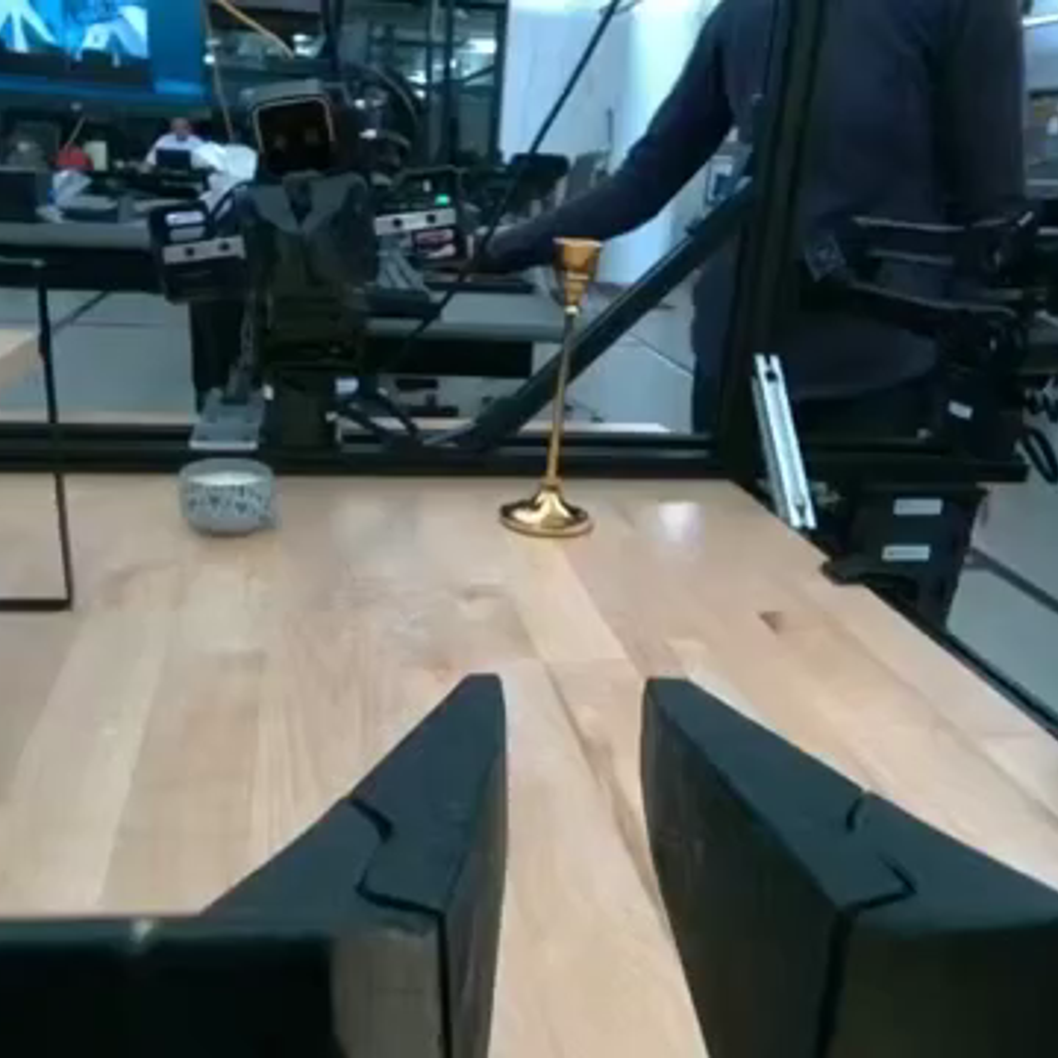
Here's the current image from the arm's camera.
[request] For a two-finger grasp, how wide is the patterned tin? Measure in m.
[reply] 0.060 meters
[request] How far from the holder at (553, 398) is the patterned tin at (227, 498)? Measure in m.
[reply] 0.257 meters
